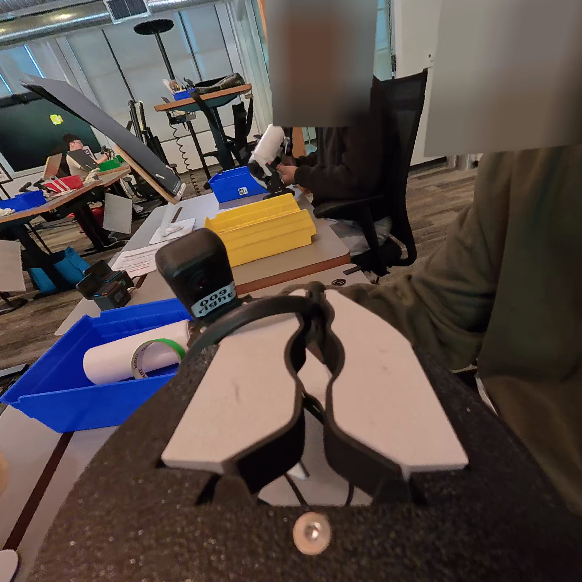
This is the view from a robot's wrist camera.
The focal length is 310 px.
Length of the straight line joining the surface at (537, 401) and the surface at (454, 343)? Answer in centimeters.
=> Close to 10.7 cm.
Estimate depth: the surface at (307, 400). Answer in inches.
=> About 8.2 in from the camera.
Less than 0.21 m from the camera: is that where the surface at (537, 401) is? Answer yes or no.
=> no
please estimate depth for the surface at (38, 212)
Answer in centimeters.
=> Roughly 273.4 cm from the viewpoint.
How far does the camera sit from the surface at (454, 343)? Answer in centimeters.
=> Close to 38.3 cm.
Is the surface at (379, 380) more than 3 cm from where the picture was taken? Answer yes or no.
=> yes
